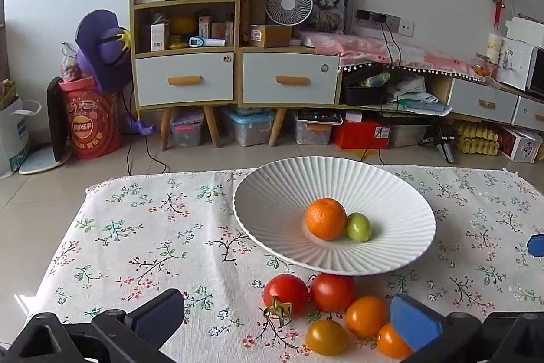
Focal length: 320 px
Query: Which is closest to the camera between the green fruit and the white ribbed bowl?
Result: The green fruit
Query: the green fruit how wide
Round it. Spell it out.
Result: Three centimetres
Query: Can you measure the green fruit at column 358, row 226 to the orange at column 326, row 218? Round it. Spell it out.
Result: Three centimetres
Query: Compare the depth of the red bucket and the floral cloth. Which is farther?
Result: The red bucket
